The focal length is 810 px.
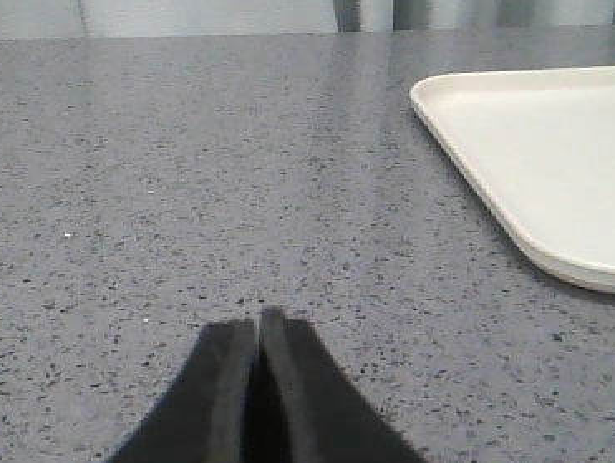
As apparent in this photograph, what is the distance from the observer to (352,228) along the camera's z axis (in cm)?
32.7

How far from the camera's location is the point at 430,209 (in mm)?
343

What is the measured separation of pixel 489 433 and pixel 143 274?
0.133 meters

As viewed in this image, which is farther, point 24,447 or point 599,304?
point 599,304

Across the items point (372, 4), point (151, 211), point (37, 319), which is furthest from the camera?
point (372, 4)

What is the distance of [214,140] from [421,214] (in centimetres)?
12.6

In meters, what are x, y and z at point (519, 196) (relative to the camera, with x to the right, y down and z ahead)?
(0.090, -0.015, 0.352)

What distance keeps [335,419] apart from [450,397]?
0.507 ft

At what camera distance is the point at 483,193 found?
32.9 centimetres

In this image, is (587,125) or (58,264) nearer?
(58,264)

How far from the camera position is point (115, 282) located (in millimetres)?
287

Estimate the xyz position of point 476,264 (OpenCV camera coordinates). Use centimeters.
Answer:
(6.2, 1.2, 30.4)

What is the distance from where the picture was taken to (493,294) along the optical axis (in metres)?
0.286

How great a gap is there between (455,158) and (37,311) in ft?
0.627

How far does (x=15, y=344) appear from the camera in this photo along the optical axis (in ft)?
0.833

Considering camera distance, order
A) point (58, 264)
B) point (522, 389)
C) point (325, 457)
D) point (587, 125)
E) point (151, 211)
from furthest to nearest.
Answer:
point (587, 125) → point (151, 211) → point (58, 264) → point (522, 389) → point (325, 457)

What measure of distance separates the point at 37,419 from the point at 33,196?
14.9 cm

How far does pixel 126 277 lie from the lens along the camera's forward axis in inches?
11.41

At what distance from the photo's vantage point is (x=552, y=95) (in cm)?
46.6

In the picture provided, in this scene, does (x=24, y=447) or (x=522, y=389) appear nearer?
(x=24, y=447)

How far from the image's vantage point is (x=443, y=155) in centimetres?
39.5

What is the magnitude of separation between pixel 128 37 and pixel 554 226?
1.231ft

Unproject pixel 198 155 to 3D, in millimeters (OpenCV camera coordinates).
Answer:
(-53, -37, 393)
